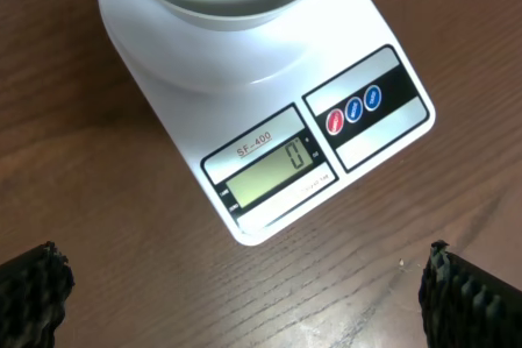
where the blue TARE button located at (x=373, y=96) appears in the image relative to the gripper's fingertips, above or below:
above
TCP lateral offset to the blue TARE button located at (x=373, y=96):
right by 79 mm
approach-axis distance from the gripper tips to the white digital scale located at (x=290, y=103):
145 mm
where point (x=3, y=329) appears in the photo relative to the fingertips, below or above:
below
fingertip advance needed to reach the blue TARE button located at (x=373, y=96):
153 mm
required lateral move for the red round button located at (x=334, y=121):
right
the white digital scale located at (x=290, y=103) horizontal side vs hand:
right
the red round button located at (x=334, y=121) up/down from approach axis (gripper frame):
down by 21 mm
